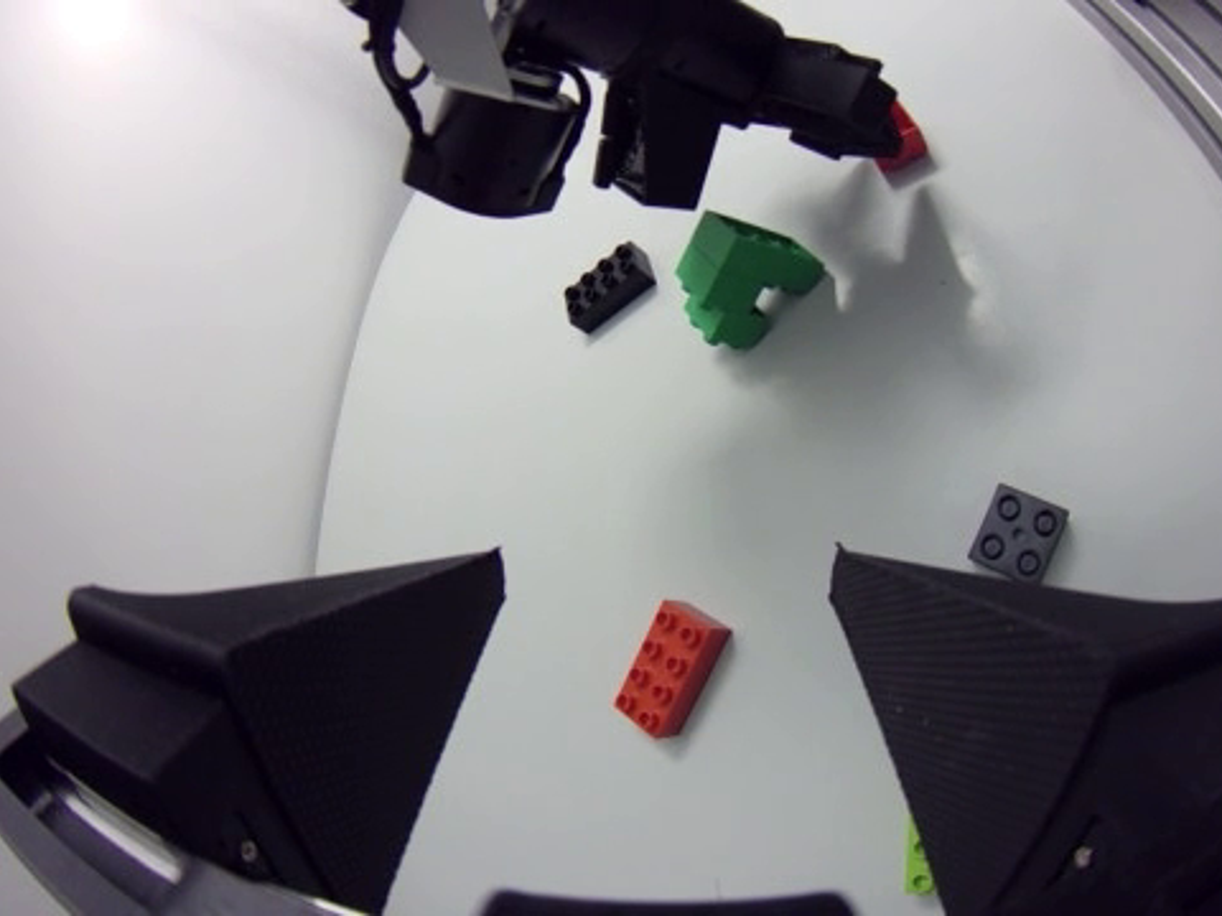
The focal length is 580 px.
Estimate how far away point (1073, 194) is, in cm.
21.7
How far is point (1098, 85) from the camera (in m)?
0.216
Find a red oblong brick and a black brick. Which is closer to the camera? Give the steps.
Red oblong brick: at (670, 667), depth: about 25.1 cm
Black brick: at (609, 288), depth: about 37.4 cm
Depths: 25.1 < 37.4
Closer: red oblong brick
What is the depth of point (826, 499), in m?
0.256
